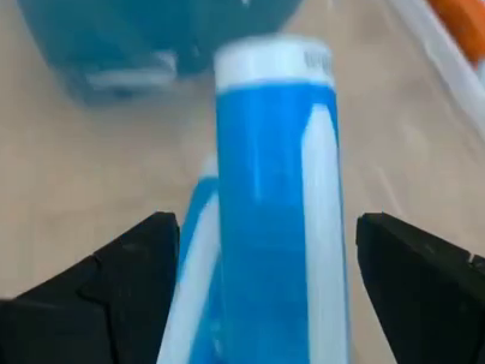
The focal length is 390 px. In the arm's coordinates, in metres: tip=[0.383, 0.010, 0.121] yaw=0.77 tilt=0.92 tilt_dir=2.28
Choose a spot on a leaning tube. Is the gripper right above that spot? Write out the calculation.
Leaning tube: at (276, 213)
Where the gripper would land: (265, 221)
Offset right in the image ≈ 0.003 m
Offset up in the image ≈ 0.001 m
Image right, in the arm's axes = (cos(yaw), sin(yaw)) = (cos(0.77), sin(0.77)) = (0.718, 0.696)
Image up, in the arm's axes = (-sin(yaw), cos(yaw)) = (-0.696, 0.718)
Move = offset right · image right + offset up · image up = 0.003 · (0.718, 0.696) + 0.001 · (-0.696, 0.718) = (0.001, 0.003) m
New position = tip + move = (0.383, 0.010) + (0.001, 0.003) = (0.384, 0.013) m
Distance to move = √(0.001² + 0.003²) = 0.003 m
Lined up (within 0.02 m)? 0.003 < 0.02, so yes
